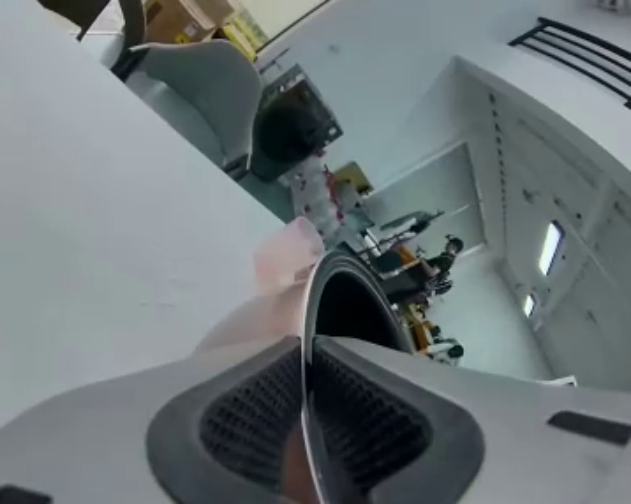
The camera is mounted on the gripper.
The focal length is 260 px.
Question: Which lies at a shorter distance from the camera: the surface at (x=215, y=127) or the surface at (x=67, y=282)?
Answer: The surface at (x=67, y=282).

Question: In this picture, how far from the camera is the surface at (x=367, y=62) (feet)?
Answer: Around 8.4 ft.

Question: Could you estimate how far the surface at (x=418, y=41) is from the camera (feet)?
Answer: Around 7.9 ft.

